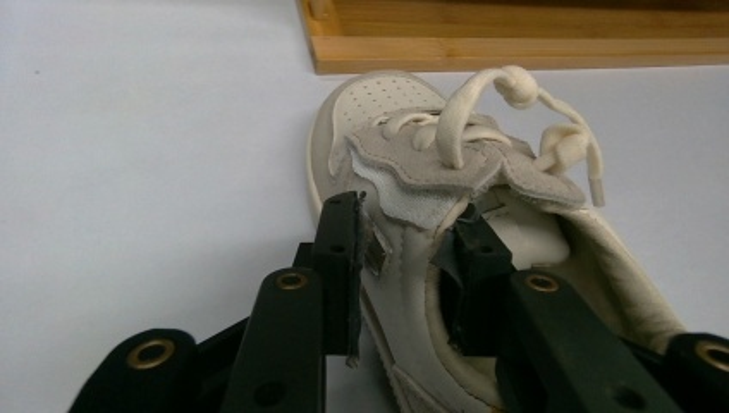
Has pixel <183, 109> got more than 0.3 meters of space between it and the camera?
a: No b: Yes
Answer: a
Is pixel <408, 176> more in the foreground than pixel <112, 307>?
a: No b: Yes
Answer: b
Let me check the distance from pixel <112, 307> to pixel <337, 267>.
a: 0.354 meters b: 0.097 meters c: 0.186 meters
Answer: b
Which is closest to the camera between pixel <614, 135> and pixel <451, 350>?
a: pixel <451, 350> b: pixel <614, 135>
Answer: a
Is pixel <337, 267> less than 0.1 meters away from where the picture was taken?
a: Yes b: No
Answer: a
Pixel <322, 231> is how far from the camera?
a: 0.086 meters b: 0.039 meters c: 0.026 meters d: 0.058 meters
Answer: a
